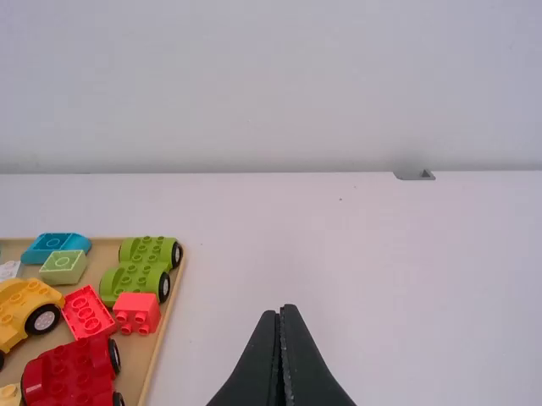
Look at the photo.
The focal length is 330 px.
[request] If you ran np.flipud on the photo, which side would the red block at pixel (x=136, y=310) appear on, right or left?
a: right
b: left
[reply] b
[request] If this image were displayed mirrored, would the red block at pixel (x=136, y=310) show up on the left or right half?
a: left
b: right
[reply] b
